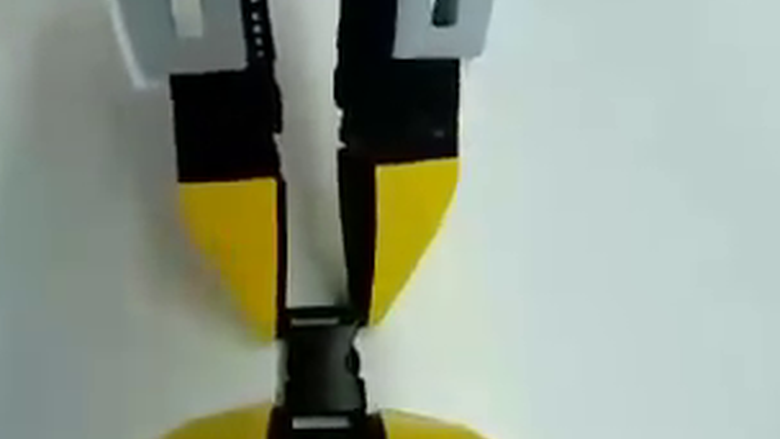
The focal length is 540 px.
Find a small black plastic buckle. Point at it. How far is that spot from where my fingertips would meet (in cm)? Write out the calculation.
Where the fingertips would meet: at (376, 400), depth: about 12.8 cm
Small black plastic buckle: at (324, 399), depth: about 12.0 cm
Forward = object depth - fingertip depth = 12.0 - 12.8 = -0.8 cm
Right of the fingertips: about -1.3 cm
Down from the fingertips: about -0.3 cm
Straight-line distance = sqrt(forward^2 + right^2 + down^2) = sqrt((-0.8)^2 + (-1.3)^2 + (-0.3)^2) = 1.6 cm
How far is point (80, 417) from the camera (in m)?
0.116
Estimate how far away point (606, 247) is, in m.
0.155
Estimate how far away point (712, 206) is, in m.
0.168
